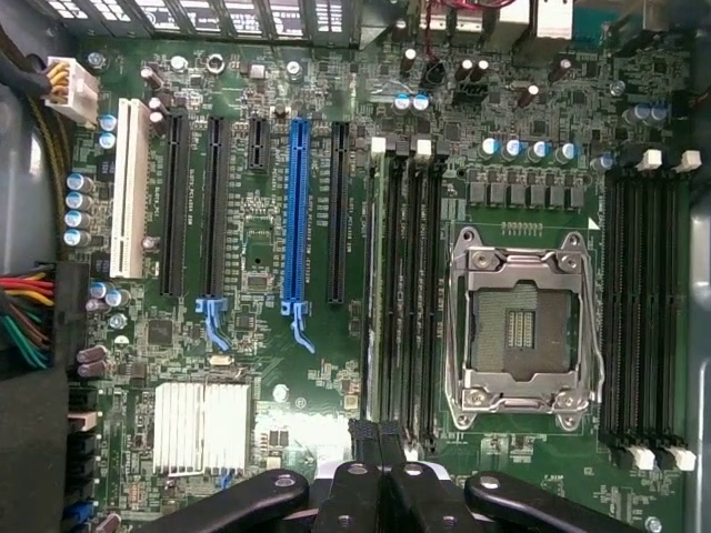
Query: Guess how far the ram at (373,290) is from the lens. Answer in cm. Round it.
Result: 22 cm
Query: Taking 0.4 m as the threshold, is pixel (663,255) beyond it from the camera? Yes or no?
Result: no
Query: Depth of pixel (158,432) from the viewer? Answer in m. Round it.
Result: 0.21 m
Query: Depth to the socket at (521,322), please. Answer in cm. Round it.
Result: 22 cm
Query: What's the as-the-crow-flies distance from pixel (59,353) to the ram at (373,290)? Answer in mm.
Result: 149 mm
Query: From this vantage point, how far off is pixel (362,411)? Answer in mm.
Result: 221 mm
